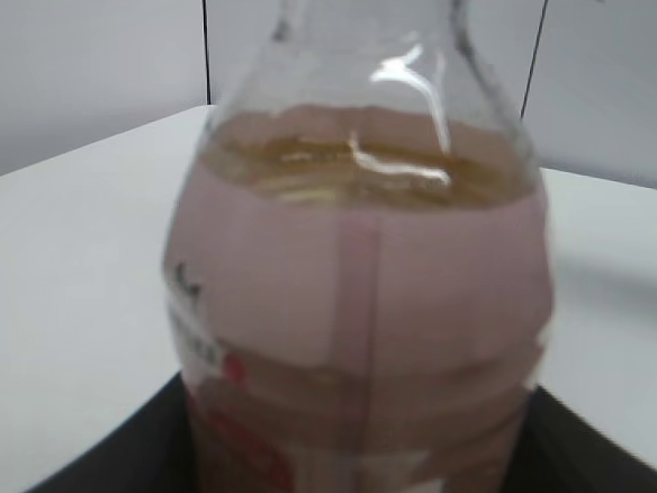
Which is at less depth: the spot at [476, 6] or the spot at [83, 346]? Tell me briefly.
The spot at [83, 346].
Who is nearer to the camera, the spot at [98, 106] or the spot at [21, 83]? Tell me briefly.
the spot at [21, 83]
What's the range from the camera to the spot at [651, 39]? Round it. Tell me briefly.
17 inches, roughly.
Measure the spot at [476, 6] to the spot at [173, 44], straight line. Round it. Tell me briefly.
Approximately 13 inches.
